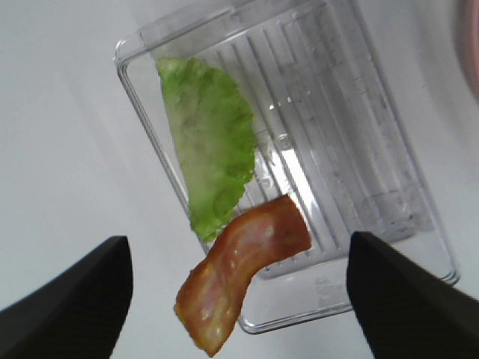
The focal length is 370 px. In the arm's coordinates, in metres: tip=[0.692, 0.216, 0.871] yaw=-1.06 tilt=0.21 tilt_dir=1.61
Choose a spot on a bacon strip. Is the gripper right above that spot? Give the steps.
Bacon strip: at (270, 233)
Spot straight below the gripper: (272, 155)
Offset right in the image ~ 0.002 m
Offset up in the image ~ -0.056 m
Image right, in the arm's axes = (cos(yaw), sin(yaw)) = (cos(-1.06), sin(-1.06)) = (0.489, -0.872)
Image up, in the arm's axes = (-sin(yaw), cos(yaw)) = (0.872, 0.489)
Move = offset right * image right + offset up * image up = 0.002 * (0.489, -0.872) + (-0.056) * (0.872, 0.489) = (-0.048, -0.029) m
Target = tip + move = (0.692, 0.216) + (-0.048, -0.029) = (0.644, 0.187) m
Length of the move = sqrt((-0.048)**2 + (-0.029)**2) = 0.056 m
Lined up (within 0.02 m)? 0.056 >= 0.02, so no
